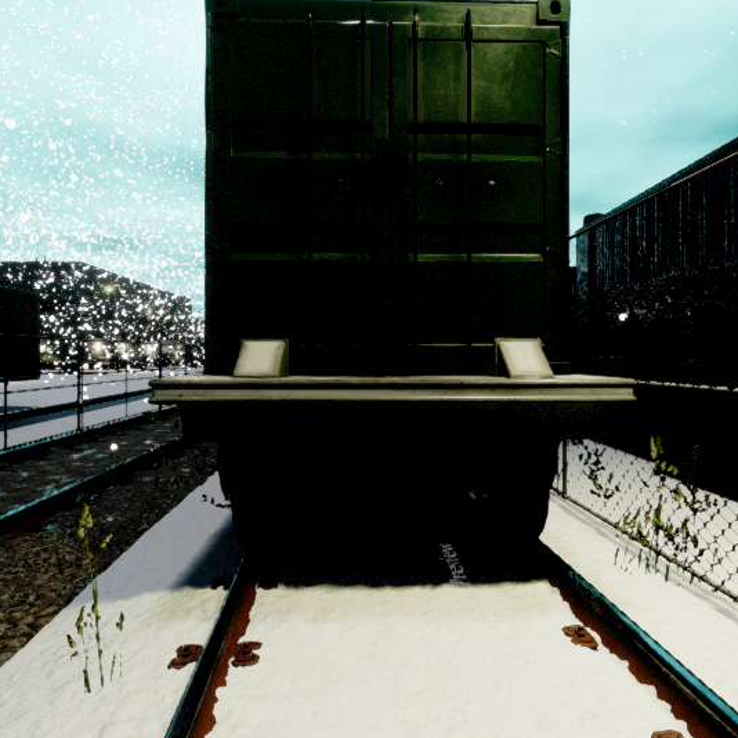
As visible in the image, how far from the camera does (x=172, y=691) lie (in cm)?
208

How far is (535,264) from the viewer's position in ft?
10.2

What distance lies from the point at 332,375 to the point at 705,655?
2.57 metres

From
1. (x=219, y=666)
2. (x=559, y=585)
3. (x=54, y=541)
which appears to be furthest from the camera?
(x=54, y=541)

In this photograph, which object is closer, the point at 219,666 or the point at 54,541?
the point at 219,666

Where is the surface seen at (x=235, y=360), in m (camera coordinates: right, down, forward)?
(-0.92, -0.07, 3.08)

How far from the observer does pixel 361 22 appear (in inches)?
117

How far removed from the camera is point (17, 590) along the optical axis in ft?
10.4

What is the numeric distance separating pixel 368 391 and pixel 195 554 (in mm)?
2083

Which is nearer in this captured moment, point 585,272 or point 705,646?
point 705,646

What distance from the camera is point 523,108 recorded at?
3084 millimetres

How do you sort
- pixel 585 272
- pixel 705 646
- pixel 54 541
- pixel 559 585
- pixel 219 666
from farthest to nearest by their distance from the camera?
pixel 585 272 → pixel 54 541 → pixel 559 585 → pixel 705 646 → pixel 219 666

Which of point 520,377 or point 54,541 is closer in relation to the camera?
point 520,377

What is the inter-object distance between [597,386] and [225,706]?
8.26 feet

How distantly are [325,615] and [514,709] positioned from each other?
115 centimetres

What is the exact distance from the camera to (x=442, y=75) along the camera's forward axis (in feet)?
10.1

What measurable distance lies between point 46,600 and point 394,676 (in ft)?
8.22

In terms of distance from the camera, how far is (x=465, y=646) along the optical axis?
94.5 inches

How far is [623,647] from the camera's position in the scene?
2.30m

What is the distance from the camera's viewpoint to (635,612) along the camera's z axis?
107 inches

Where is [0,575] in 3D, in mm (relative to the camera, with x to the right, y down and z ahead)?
(-2688, 1500, 3301)

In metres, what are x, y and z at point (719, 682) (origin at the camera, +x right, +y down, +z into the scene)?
(1.66, 1.48, 2.13)

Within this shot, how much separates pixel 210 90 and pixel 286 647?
350cm
